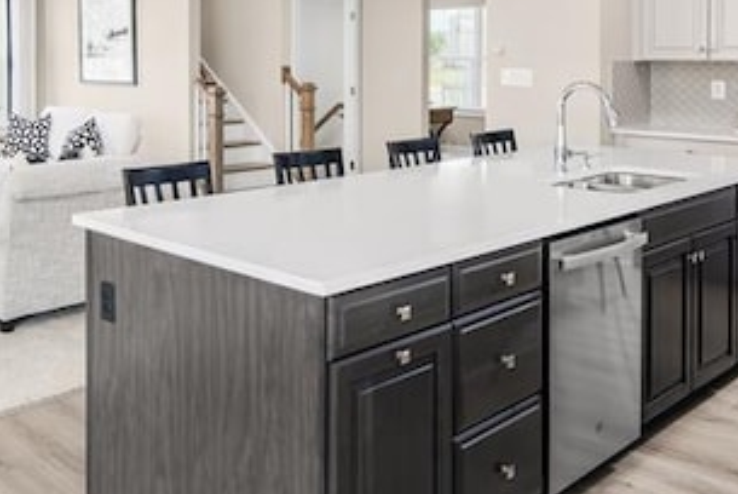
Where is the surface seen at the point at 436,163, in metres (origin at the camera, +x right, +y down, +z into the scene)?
(0.32, -0.40, 4.53)

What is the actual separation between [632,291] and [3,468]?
7.32 ft

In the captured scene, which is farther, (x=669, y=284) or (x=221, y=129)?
(x=221, y=129)

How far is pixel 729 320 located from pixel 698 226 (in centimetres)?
57

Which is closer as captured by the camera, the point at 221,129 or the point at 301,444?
the point at 301,444

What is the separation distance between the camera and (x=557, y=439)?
298 cm

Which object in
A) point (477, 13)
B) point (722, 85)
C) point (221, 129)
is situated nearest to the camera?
point (722, 85)

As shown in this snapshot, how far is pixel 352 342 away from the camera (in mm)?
2162

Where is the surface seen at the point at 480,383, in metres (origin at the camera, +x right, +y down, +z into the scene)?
(0.29, 0.36, 2.60)

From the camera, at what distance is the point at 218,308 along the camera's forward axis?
2.33 metres

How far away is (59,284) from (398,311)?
3.16m

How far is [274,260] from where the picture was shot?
7.39ft

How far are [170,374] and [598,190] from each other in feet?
6.39

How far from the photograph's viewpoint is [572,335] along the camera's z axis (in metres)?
2.99

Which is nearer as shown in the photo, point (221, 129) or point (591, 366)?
point (591, 366)

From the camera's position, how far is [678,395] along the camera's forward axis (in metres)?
3.74

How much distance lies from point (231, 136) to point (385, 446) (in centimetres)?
693

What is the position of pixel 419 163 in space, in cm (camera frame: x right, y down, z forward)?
(24, -42, 468)

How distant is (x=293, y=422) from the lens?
85.8 inches

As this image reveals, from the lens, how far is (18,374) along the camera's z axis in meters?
4.14

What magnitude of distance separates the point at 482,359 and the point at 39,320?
10.4ft

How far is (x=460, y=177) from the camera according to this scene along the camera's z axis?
3908 millimetres

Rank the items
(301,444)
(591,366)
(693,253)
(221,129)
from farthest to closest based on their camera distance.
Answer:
(221,129), (693,253), (591,366), (301,444)
